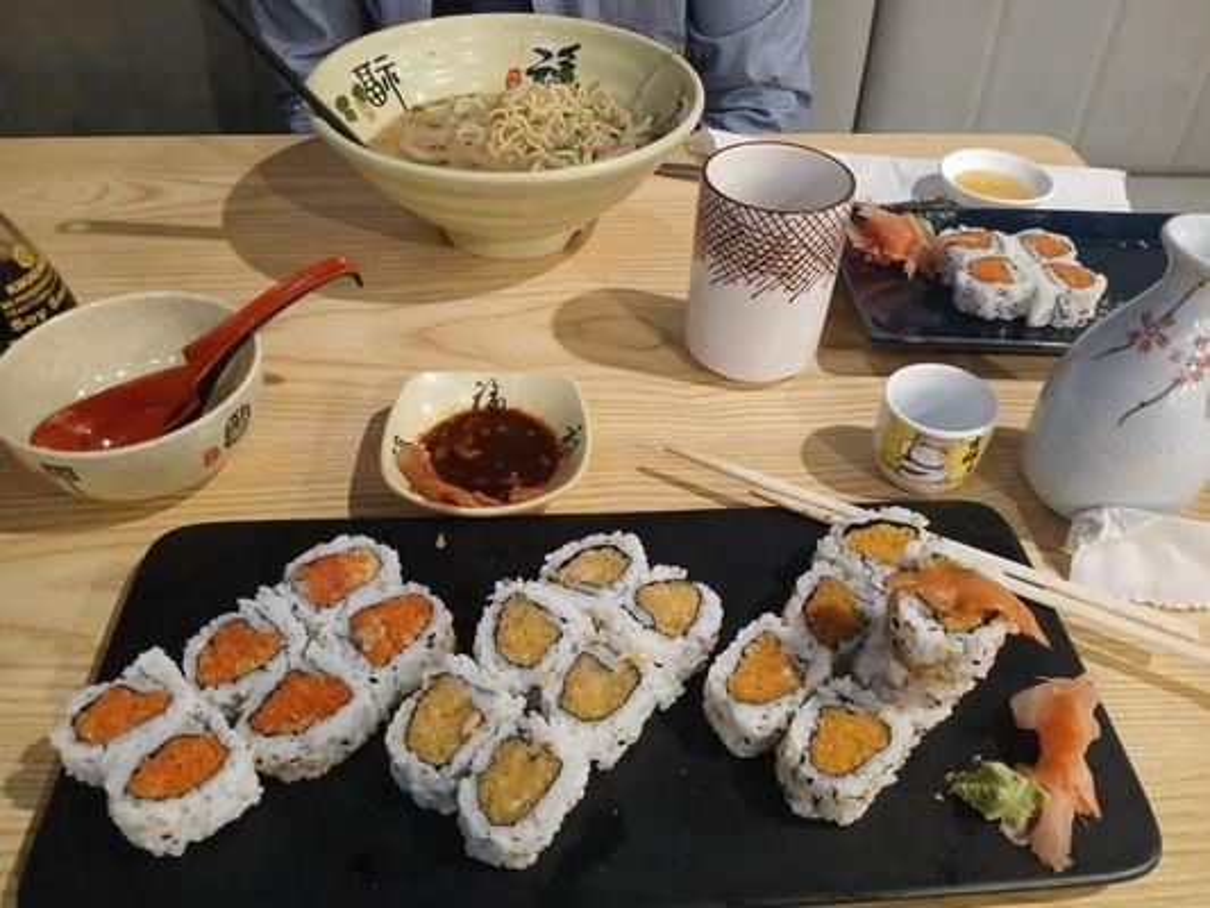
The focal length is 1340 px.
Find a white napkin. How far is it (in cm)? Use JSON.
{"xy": [929, 185], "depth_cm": 75.0}
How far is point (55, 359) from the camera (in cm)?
55.1
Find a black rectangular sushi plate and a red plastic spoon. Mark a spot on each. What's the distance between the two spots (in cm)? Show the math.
Black rectangular sushi plate: pixel (959, 330), depth ≈ 61.5 cm
Red plastic spoon: pixel (173, 382), depth ≈ 55.3 cm
Offset across the image ≈ 34.2 cm
Depth offset = 61.5 - 55.3 = 6.2 cm
Total distance = sqrt(offset across the image^2 + depth offset^2) = sqrt(34.2^2 + 6.2^2) = 34.8 cm
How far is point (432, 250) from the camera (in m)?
0.682
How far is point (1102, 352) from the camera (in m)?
0.526
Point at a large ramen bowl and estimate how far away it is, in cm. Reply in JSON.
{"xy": [493, 69], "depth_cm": 70.7}
